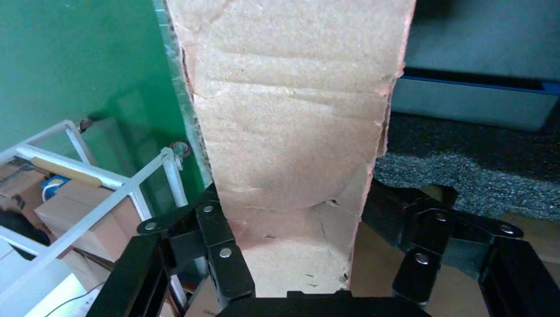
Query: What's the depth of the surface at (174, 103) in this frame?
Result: The depth is 122.9 centimeters.
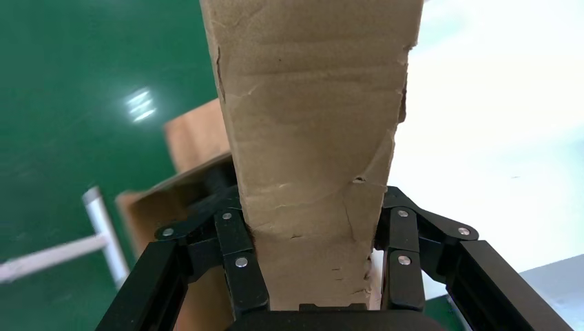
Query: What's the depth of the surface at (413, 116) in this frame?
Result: The depth is 55.9 centimeters.
